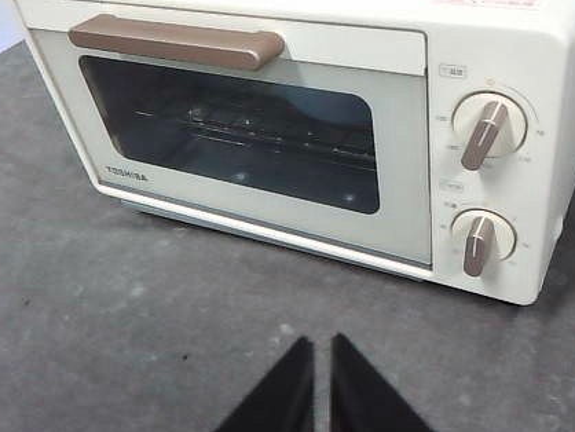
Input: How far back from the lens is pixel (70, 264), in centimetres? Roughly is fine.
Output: 51 centimetres.
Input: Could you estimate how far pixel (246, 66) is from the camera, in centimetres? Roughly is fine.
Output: 32 centimetres.
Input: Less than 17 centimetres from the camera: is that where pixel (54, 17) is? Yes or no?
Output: No.
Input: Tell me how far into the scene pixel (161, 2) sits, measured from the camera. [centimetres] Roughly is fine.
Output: 35 centimetres.
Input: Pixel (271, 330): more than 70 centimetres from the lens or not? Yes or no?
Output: No.
